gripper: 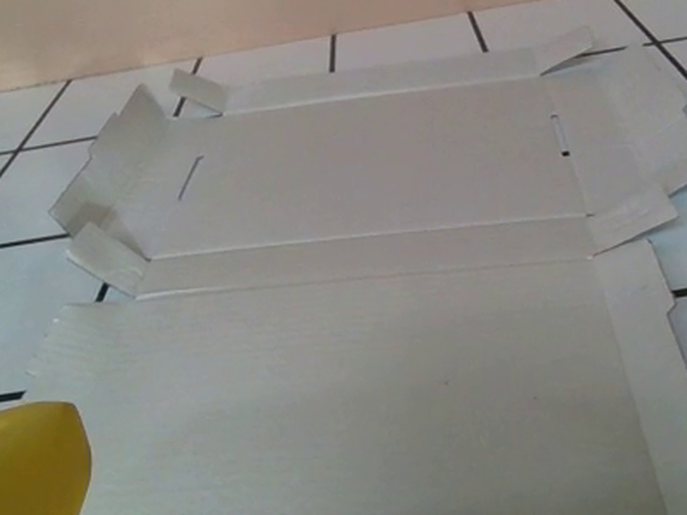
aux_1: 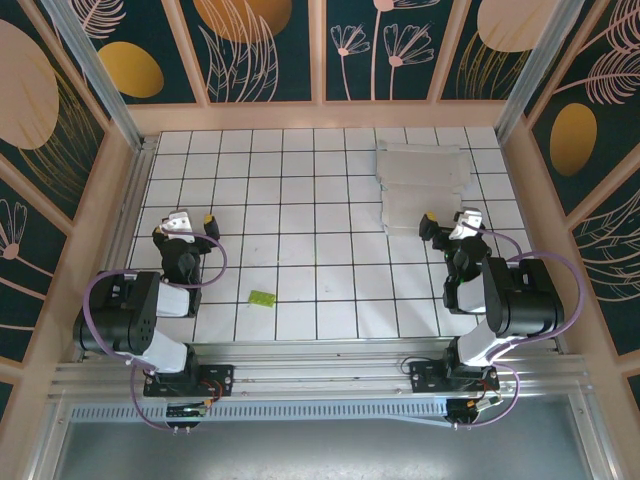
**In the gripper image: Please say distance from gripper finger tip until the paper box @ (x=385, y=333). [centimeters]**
16.1 cm

